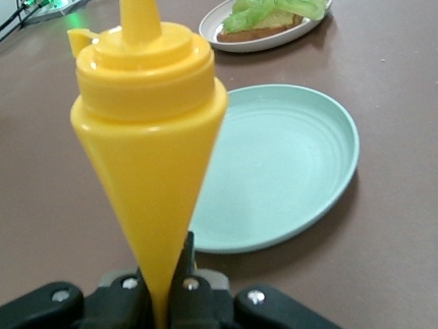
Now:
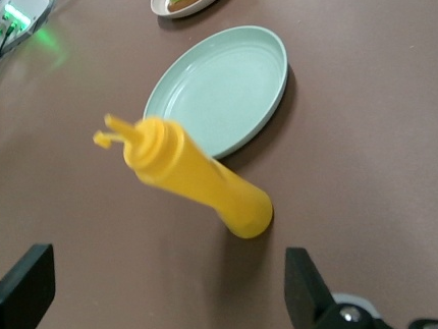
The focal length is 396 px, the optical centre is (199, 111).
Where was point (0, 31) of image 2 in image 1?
[34, 0]
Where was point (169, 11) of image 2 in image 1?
[217, 40]
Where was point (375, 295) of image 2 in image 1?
out of view
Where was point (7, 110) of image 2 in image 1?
[3, 82]
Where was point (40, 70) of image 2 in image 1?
[54, 53]
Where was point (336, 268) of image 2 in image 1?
out of view
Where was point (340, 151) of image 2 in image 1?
[412, 321]
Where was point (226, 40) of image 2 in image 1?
[278, 96]
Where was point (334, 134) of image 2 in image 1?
[405, 289]
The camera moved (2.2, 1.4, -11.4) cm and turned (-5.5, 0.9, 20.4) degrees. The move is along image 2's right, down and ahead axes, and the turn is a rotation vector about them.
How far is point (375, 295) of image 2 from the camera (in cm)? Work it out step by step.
Same point in image 1: out of view, so can't triangulate
Depth ≈ 26.2 cm
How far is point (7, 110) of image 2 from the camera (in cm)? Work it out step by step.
Same point in image 1: (3, 82)
Lens distortion: small
Corrected for the turn = (3, 82) rotated by (5.5, -0.9, -20.4) degrees = (-10, 116)
Shift in x = -10 − 7 = -17 px
Pixels from centre = -10 − 199 = -209 px
Depth = (focal length × move right − pixels from centre × move ahead) / shift = (396 × 2.2 − (-209) × (-11.4)) / (-17) = (871.2 − 2382.6) / (-17) = -1511.4 / (-17) = 88.9 cm
